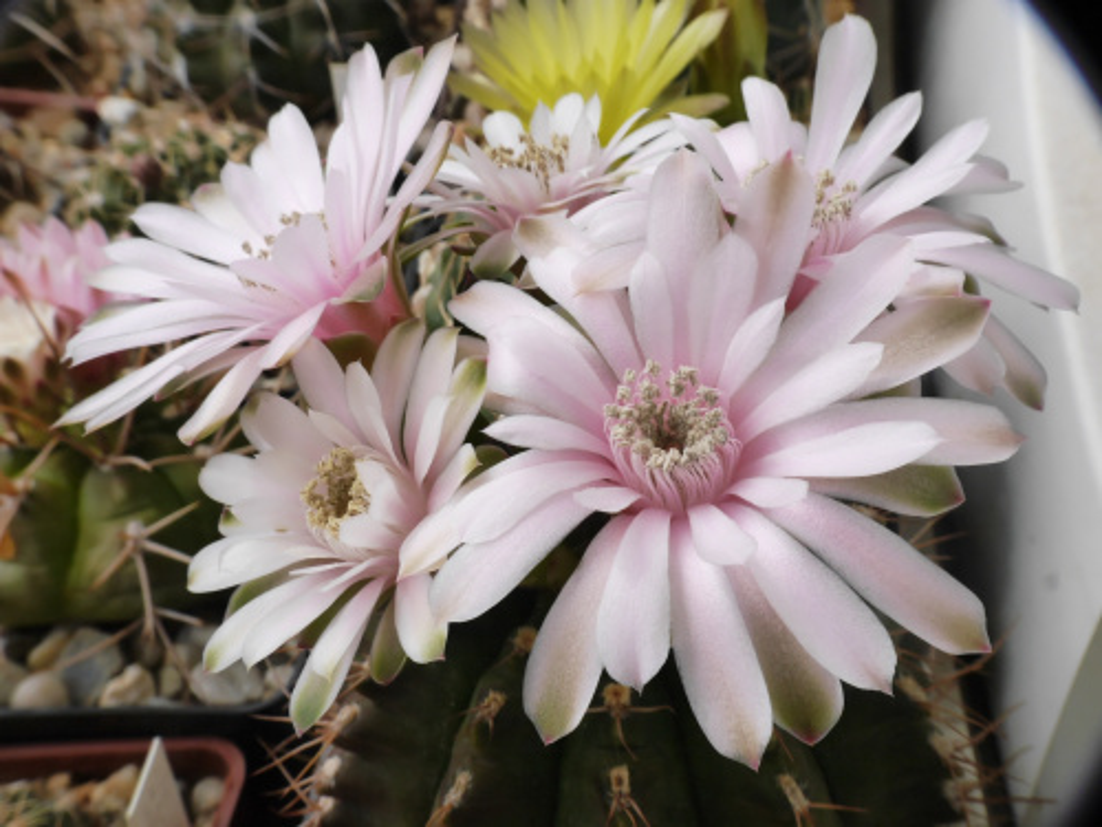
The pink cactus flower located at column 712, row 470 lies at roughly 15.9 centimetres from the camera.
distance from the flower center located at column 671, row 435 to the spot at pixel column 508, row 684 is roughly 3.9 centimetres
Going straight from the pink cactus flower located at column 712, row 470 to the spot at pixel column 675, row 642 covers 1.9 centimetres.
Between the spot at pixel column 305, row 497 and the spot at pixel column 675, row 642, the nearer to the camera turns out to be the spot at pixel column 675, row 642.
Measured from the camera, the flower center located at column 671, row 435 is 16.1 centimetres away.
